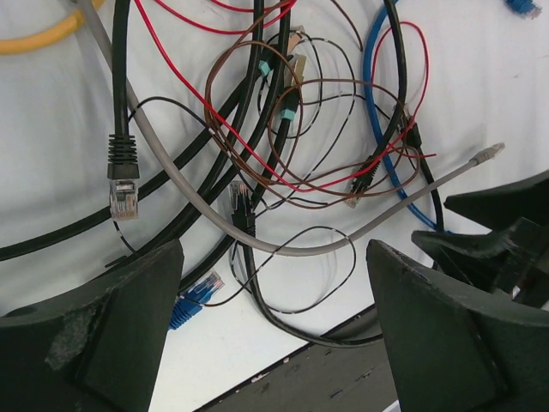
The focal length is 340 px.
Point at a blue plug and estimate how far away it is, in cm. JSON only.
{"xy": [201, 292], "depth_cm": 21.6}
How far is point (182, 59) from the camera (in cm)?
19.6
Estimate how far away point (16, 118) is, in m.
0.164
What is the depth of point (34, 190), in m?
0.172
